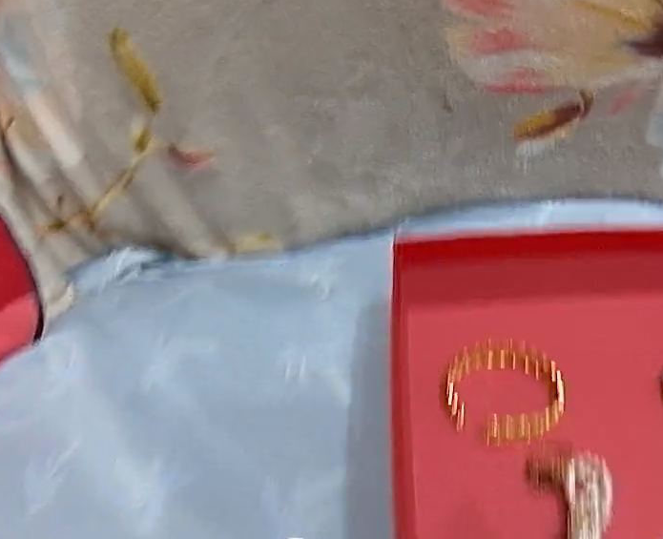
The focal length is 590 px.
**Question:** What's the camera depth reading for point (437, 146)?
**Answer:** 40.3cm

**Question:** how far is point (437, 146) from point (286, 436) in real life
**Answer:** 22.8cm

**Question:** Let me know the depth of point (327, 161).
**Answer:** 42.5cm

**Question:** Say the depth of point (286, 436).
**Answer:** 28.3cm

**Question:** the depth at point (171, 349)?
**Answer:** 34.8cm

